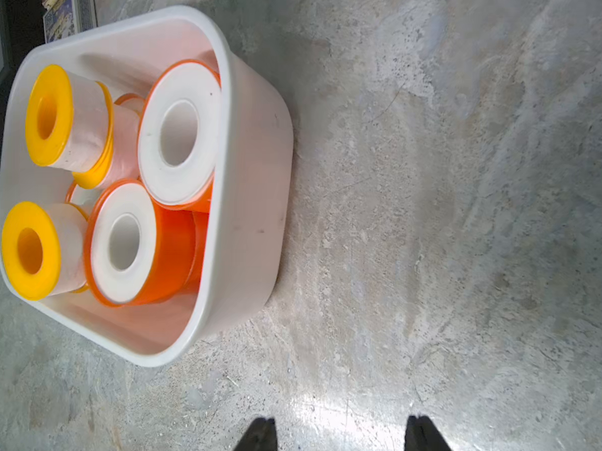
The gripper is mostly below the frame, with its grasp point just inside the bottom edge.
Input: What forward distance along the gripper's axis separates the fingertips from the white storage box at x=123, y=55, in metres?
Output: 0.166 metres
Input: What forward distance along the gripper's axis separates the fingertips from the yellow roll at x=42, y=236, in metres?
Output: 0.133 metres
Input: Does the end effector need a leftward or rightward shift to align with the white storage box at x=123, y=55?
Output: left
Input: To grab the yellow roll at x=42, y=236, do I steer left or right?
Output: left
